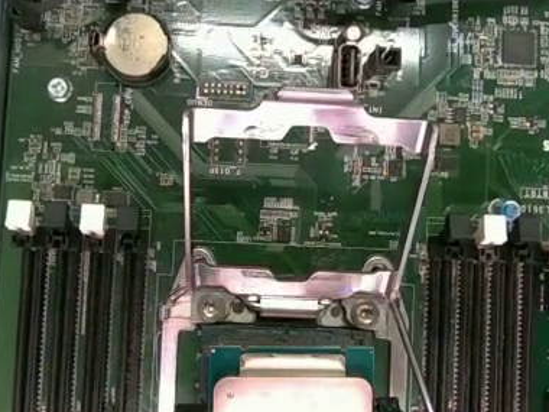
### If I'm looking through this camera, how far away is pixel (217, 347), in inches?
6.1in

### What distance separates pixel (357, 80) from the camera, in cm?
17.1cm

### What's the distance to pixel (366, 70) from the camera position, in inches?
7.2in

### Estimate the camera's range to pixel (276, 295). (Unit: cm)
16.9cm

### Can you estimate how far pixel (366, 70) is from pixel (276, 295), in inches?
3.0in

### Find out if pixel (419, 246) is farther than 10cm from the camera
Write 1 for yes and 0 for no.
1

